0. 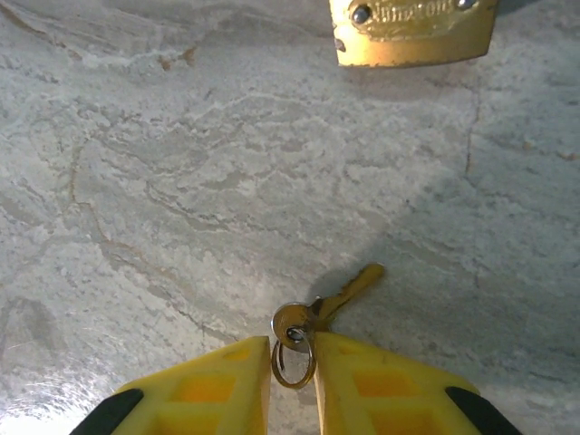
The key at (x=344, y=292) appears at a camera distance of 90 mm.
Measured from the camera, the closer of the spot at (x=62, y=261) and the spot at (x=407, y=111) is the spot at (x=407, y=111).
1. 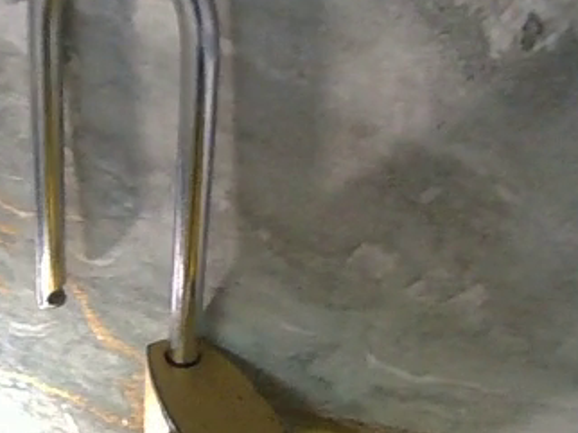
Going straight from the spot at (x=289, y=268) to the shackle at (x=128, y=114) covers 28 mm.
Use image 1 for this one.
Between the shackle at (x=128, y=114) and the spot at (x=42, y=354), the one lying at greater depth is the spot at (x=42, y=354).
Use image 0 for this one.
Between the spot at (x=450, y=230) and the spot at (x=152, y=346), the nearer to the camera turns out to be the spot at (x=450, y=230).
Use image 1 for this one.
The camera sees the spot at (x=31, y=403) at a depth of 117 mm.
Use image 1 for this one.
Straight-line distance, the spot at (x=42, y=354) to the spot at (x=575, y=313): 78 mm.
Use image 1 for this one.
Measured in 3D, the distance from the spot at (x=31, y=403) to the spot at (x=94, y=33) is 68 mm.
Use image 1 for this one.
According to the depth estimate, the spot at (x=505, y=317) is 83 mm from the camera.
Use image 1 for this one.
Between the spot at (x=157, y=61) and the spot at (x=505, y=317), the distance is 50 mm.
